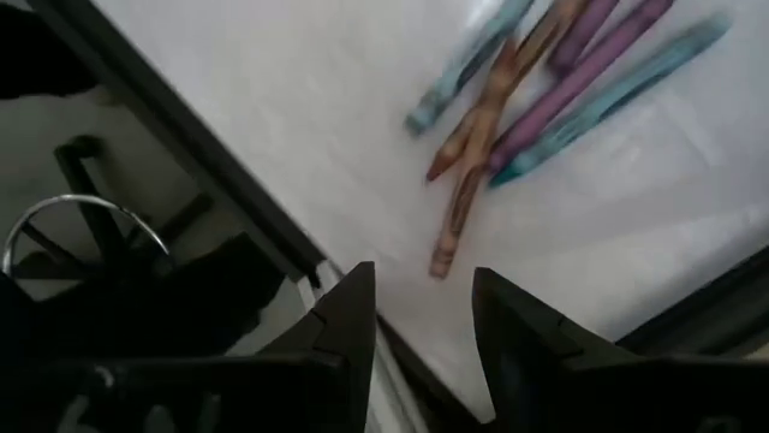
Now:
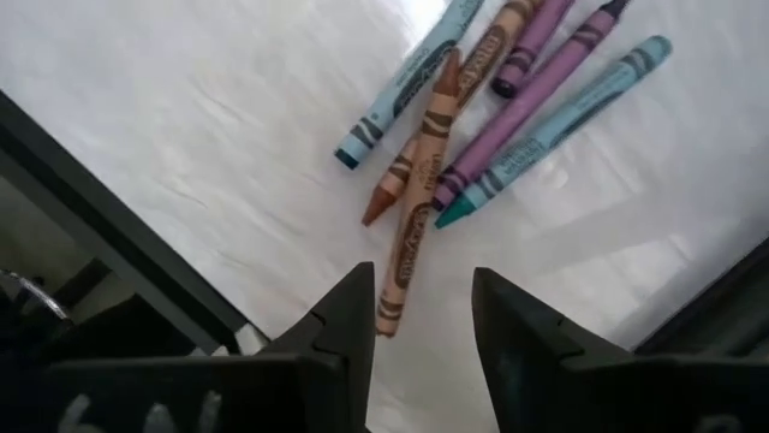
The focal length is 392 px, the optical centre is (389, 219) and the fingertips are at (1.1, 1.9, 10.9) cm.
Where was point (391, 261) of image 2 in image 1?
[447, 214]
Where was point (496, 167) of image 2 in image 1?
[544, 138]
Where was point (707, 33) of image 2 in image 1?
out of view
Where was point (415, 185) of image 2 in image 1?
[471, 150]
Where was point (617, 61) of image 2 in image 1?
[670, 41]
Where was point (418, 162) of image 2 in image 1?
[475, 131]
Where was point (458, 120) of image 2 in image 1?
[513, 95]
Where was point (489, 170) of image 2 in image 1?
[538, 140]
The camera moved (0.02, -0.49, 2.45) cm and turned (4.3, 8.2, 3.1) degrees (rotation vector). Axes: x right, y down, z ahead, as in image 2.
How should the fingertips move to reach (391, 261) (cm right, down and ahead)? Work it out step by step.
Match in image 1: (447, 214)
Lens distortion: small
With the camera's turn undone = (447, 214) rotated by (-4.3, -8.2, -3.1) degrees = (391, 242)
Shift in y = 242 − 261 = -19 px
Pixels from centre = 242 − 219 = 23 px
Depth = (focal length × move down − pixels from centre × move ahead) ÷ shift = (392 × (-0.49) − 23 × 2.45) ÷ (-19) = (-192.08 − 56.35) ÷ (-19) = -248.43 ÷ (-19) = 13.1 cm
Right of the camera = (x − centre x) × depth ÷ focal length = (391 − 389) × 13.1 ÷ 392 = 0.1 cm
Down from the camera = (y − centre y) × depth ÷ focal length = (261 − 219) × 13.1 ÷ 392 = 1.4 cm
Offset = (right, down, depth) − fingertips = (0.1, 1.4, 13.1) − (1.1, 1.9, 10.9) = (-1.0, -0.5, 2.2) cm
If I closed now, would that point be between the fingertips? no
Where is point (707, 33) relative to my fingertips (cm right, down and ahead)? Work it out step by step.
Match in image 1: out of view, so can't triangulate
Depth ≈ 12.5 cm
Right of the camera ≈ 10.3 cm
Down from the camera ≈ -6.0 cm
Offset = (right, down, depth) − fingertips = (10.3, -6.0, 12.5) − (1.1, 1.9, 10.9) = (9.2, -7.9, 1.6) cm
If I closed now, would that point be between the fingertips? no
